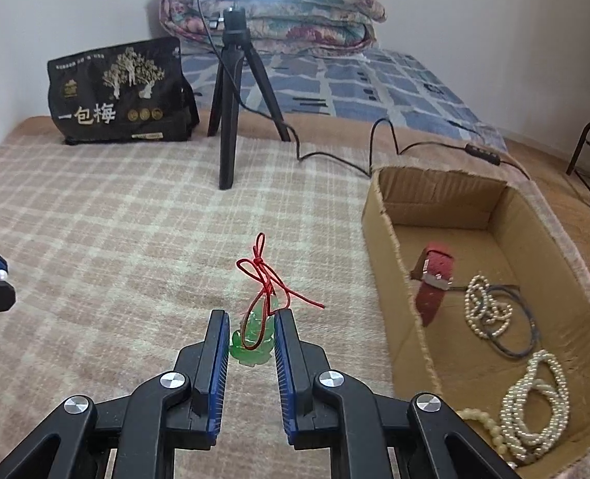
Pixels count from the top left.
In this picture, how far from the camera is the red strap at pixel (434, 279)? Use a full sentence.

In camera coordinates, the red strap at pixel (434, 279) has a depth of 0.185m.

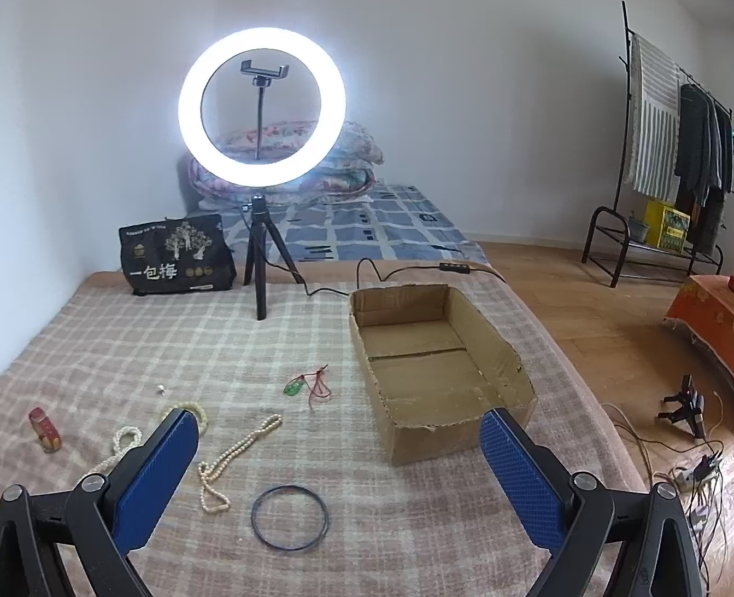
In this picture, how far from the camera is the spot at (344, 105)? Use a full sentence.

In camera coordinates, the spot at (344, 105) has a depth of 0.427m.

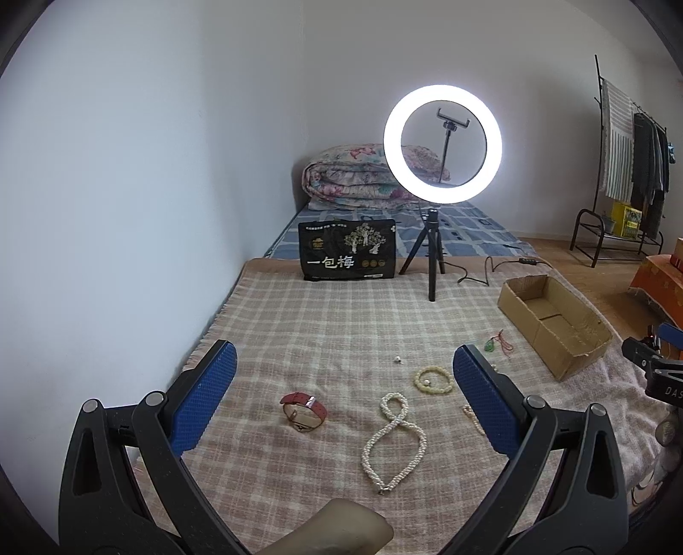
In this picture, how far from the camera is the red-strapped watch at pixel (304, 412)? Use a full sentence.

In camera coordinates, the red-strapped watch at pixel (304, 412) has a depth of 0.300m.

